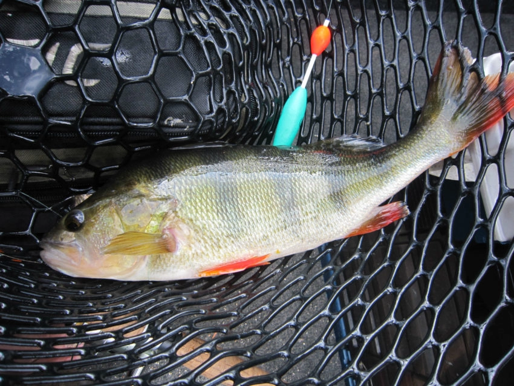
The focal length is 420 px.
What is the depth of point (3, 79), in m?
0.208
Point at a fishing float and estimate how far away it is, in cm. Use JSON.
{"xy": [300, 91], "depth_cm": 28.8}
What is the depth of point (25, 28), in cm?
21.3
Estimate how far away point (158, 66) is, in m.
0.238
